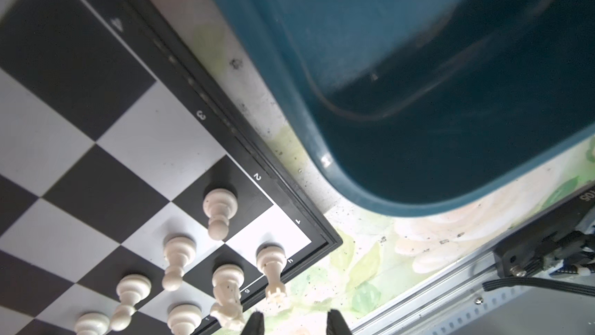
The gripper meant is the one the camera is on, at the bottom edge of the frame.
With the gripper as reference, the bishop @ (182, 332) sits to the left.
With the gripper as reference, the knight @ (227, 291) sits to the left.
With the gripper as reference, the rook @ (270, 269) sits to the left.
In the eye-in-hand camera, the up/down gap between the gripper's aim and the bishop @ (182, 332) is 5cm down.
